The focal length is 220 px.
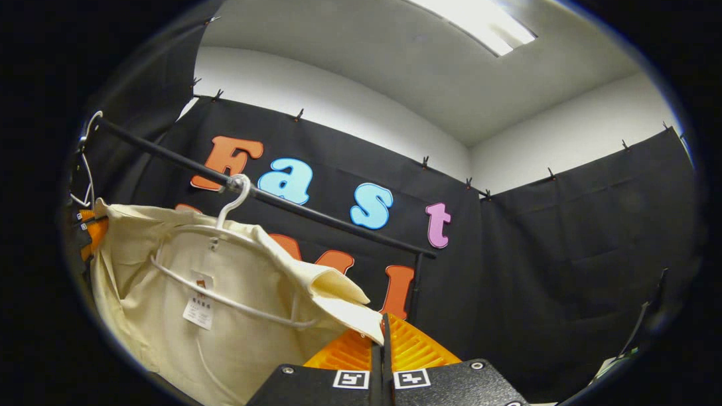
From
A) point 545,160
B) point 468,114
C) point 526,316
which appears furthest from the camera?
point 468,114

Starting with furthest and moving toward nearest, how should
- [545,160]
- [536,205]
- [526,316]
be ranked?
[545,160] > [536,205] > [526,316]

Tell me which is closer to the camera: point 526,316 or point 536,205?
point 526,316

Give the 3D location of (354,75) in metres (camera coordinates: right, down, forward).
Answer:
(-0.092, -1.515, 1.847)

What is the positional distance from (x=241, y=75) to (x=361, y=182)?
1553 mm

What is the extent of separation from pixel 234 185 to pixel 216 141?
2.621 ft

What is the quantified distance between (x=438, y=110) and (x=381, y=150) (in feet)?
4.567

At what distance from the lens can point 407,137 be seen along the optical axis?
6.237 ft

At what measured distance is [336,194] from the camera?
95.3cm

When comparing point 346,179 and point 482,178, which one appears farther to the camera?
point 482,178

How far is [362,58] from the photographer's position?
163.3 cm

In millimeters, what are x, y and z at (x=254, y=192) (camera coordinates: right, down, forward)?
(-159, -19, 289)

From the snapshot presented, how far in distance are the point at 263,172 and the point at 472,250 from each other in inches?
48.22

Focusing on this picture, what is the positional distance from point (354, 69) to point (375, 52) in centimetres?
31.4

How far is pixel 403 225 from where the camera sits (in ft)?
3.312

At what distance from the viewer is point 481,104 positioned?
175.0cm

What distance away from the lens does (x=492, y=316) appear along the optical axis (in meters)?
0.861

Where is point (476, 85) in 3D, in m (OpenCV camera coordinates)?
(1.114, -1.349, 1.577)

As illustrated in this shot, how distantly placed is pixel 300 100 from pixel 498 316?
2.249 metres

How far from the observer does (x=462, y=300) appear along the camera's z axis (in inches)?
38.01

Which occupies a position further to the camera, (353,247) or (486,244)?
(486,244)

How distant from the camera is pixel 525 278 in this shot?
826 mm

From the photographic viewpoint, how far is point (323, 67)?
1.819 meters
